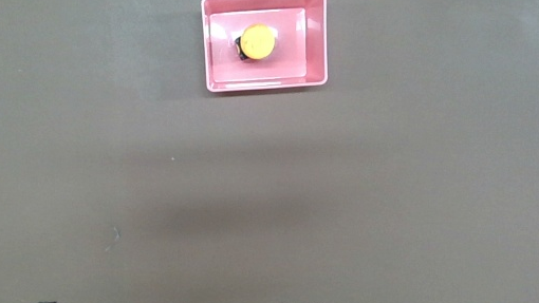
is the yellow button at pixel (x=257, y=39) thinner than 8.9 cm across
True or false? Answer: True.
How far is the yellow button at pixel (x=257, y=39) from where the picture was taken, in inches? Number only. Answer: 18.2
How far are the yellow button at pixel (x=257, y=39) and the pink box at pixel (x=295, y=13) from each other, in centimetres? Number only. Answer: 10.8
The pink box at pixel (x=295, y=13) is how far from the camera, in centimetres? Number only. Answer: 53.4
